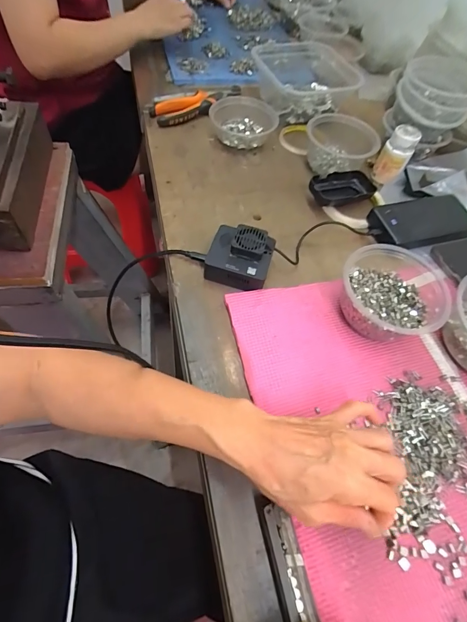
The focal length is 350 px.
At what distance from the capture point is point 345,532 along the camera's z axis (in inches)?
12.24

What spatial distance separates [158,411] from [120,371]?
0.05m

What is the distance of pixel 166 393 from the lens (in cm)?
29.6

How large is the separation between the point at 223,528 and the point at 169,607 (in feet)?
0.75

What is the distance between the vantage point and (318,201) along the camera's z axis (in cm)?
51.0

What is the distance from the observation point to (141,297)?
1029 mm

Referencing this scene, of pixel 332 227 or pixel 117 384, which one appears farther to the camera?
pixel 332 227

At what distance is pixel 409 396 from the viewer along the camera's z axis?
374 millimetres

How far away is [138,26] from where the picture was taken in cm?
62.3

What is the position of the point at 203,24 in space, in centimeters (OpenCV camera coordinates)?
(-7.1, -66.9, 77.7)

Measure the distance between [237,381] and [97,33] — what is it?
2.111ft

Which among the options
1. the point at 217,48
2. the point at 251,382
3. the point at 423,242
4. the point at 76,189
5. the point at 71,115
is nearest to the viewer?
the point at 251,382

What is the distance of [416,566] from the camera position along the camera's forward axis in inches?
11.98

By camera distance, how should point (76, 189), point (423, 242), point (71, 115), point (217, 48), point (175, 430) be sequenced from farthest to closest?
point (71, 115) → point (217, 48) → point (76, 189) → point (423, 242) → point (175, 430)

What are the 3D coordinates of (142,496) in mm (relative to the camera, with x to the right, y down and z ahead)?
(-129, 263, 501)

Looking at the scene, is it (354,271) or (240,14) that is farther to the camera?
(240,14)

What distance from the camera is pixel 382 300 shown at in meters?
0.42

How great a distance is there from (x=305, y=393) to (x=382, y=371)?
0.10 m

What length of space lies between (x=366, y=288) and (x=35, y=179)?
513 millimetres

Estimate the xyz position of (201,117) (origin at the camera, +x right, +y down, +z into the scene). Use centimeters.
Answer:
(-5.7, -34.5, 60.1)

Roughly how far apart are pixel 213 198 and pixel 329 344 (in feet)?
0.91

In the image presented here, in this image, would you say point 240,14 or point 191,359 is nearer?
point 191,359

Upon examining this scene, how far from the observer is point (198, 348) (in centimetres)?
39.3
